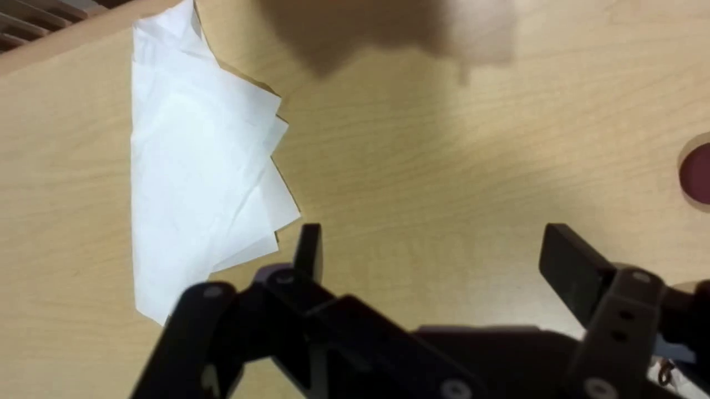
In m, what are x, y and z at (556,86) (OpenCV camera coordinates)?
(0.134, -0.077, 0.274)

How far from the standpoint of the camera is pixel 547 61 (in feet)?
0.897

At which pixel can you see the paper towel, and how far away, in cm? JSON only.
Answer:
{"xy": [194, 165], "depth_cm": 35.5}

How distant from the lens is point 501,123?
0.940 feet

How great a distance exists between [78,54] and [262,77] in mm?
185

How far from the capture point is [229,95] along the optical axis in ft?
1.101

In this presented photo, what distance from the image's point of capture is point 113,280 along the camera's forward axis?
0.398 meters

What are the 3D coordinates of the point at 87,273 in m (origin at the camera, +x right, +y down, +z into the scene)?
(-0.268, 0.073, 0.405)

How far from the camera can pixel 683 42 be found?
253 mm

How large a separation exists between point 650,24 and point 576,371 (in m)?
0.273

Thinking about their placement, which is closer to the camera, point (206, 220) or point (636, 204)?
point (636, 204)

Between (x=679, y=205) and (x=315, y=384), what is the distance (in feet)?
0.916

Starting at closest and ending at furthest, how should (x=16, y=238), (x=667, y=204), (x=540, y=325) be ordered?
(x=667, y=204) → (x=540, y=325) → (x=16, y=238)

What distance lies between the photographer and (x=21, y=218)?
417mm

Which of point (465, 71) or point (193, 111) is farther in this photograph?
point (193, 111)

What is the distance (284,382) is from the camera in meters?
0.366

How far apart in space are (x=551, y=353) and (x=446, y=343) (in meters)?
0.022

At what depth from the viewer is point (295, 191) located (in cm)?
33.5
